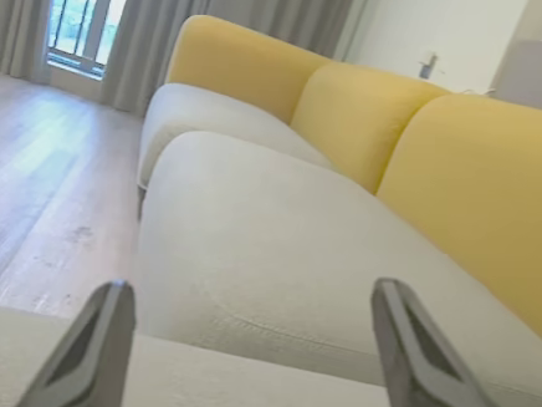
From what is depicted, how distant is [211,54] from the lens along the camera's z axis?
280.2cm

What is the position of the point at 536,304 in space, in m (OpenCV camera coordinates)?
(0.429, 0.164, 0.986)

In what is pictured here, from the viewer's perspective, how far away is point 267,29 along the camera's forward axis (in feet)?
11.992

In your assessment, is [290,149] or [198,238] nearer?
[198,238]

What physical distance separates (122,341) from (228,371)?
33.9 cm

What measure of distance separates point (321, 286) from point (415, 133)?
1.028 metres

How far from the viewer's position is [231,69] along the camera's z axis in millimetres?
2812

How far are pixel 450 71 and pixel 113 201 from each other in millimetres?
1267

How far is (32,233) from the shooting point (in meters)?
1.464

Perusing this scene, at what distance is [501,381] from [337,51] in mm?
3209

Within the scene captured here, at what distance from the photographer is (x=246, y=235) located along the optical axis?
80.1 centimetres

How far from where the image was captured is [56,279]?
1287mm

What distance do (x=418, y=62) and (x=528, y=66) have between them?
752mm

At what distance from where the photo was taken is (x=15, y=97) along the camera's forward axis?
2908mm

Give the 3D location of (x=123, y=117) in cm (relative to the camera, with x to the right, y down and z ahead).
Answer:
(-80.7, -46.7, 335.0)

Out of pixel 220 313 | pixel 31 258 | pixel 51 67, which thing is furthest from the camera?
pixel 51 67

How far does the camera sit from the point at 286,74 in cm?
282.0

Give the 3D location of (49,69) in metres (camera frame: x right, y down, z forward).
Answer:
(-1.276, -0.771, 3.512)

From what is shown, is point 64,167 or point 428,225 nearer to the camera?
point 428,225

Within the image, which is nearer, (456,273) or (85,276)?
(456,273)

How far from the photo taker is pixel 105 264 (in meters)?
1.441

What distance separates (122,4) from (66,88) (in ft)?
1.927

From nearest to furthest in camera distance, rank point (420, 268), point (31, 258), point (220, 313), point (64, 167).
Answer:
point (220, 313) < point (420, 268) < point (31, 258) < point (64, 167)
